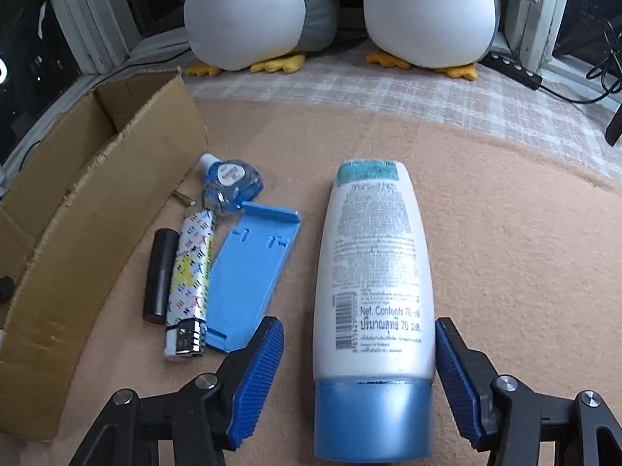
The white lotion bottle at pixel 374,333 has a width of 0.045 m.
Comparing how far the white lotion bottle at pixel 374,333 and the patterned lighter at pixel 186,311 are from the camera, the farther is the patterned lighter.
Going straight from the patterned lighter at pixel 186,311 to the white lotion bottle at pixel 374,333 covers 0.086 m.
